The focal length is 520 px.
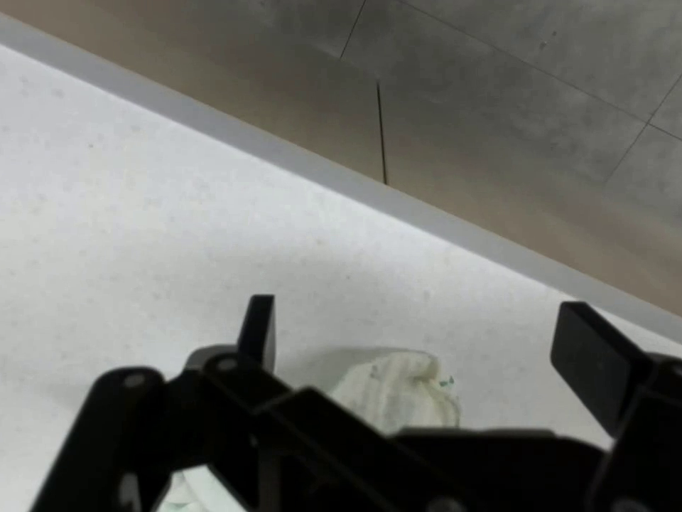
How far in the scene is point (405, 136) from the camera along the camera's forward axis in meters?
0.51

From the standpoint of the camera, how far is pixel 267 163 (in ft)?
0.74

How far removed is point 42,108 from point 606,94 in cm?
112.3

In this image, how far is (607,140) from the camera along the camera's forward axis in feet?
3.69

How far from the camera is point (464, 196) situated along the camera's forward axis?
0.40 m

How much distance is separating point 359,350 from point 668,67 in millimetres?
1101

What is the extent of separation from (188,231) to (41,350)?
0.12 meters

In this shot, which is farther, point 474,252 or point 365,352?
point 365,352

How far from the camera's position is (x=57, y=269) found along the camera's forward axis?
0.832 feet

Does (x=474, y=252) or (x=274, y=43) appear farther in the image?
(x=274, y=43)

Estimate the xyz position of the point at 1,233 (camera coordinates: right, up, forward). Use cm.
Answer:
(-16.5, 1.1, 24.7)

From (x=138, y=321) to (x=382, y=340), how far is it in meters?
0.12

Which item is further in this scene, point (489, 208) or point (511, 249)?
point (489, 208)

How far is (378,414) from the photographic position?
270mm

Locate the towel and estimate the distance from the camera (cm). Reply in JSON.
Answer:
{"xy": [396, 394], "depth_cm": 26.7}

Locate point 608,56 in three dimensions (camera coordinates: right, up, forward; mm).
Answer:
(527, 394, 1054)

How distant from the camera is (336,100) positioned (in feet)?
1.71

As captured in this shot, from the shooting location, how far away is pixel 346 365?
0.27m
